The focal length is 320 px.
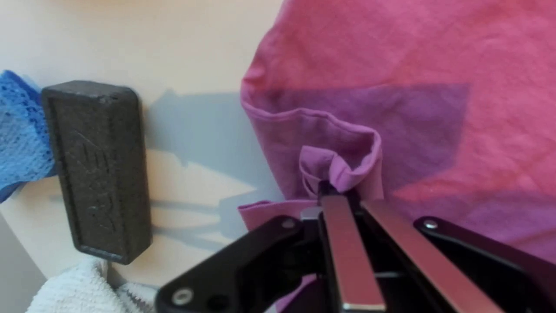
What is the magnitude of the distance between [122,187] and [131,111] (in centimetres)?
5.1

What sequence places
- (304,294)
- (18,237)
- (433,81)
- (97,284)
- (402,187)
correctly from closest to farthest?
(304,294)
(433,81)
(402,187)
(97,284)
(18,237)

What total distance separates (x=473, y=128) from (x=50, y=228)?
339 millimetres

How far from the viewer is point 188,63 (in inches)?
7.50

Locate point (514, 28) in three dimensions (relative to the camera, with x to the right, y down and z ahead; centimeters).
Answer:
(10.4, -5.7, 14.0)

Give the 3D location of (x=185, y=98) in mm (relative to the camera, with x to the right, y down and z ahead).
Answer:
(-59, -37, 200)

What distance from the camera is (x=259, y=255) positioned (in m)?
0.098

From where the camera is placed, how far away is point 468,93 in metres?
0.155

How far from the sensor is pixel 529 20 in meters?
0.137

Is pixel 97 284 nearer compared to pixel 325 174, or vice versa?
pixel 325 174

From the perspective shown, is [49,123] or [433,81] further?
[49,123]

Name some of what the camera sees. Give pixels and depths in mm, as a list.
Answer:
- dark grey rectangular block (97, 174): 206 mm

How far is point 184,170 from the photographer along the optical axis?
222mm

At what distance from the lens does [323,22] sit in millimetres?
160

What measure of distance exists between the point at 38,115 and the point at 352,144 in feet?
0.690

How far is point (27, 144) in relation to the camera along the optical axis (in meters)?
0.223

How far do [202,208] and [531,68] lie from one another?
0.672ft

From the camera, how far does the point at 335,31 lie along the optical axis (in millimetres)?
160
